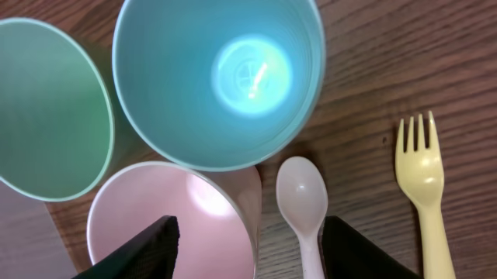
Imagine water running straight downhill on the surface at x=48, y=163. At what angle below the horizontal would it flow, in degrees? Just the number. 77
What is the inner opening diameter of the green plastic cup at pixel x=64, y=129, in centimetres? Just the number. 6.8
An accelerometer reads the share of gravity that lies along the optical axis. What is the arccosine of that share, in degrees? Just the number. 15
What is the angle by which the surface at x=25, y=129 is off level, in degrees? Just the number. 75
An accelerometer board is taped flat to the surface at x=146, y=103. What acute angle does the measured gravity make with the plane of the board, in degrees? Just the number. 10
